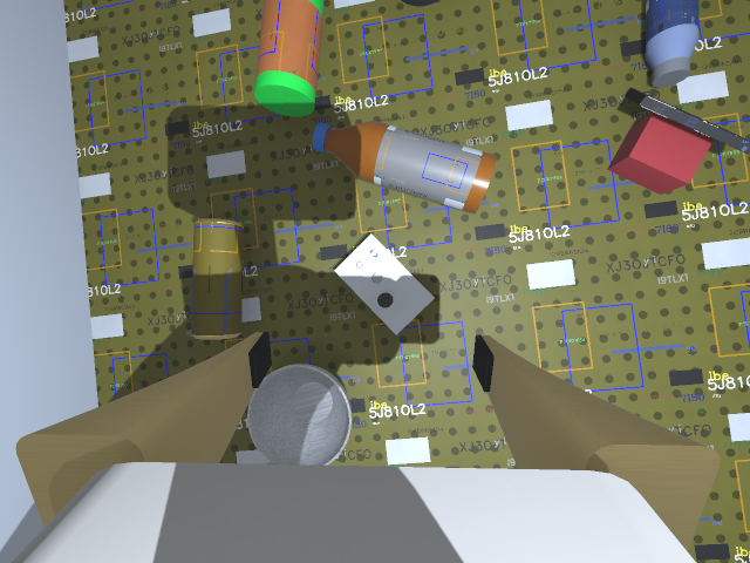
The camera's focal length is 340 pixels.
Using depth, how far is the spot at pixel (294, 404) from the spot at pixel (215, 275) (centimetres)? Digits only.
17.6
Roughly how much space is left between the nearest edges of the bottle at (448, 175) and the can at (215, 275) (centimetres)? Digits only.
12.2
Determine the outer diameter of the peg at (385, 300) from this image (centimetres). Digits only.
1.6
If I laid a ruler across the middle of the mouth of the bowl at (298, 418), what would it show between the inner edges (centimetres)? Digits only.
10.6
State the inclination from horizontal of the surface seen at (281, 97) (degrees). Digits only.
90
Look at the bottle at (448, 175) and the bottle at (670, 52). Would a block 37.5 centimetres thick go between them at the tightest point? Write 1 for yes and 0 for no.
0
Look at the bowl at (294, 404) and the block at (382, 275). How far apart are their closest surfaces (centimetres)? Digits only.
7.7
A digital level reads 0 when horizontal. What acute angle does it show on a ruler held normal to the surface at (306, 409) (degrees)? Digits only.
90
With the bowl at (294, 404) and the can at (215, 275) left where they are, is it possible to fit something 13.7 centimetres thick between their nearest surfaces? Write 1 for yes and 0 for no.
0
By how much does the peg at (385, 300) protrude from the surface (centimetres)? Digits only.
1.5
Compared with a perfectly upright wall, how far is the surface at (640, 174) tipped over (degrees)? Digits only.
0
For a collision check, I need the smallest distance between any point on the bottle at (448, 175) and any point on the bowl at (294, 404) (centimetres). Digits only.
20.9
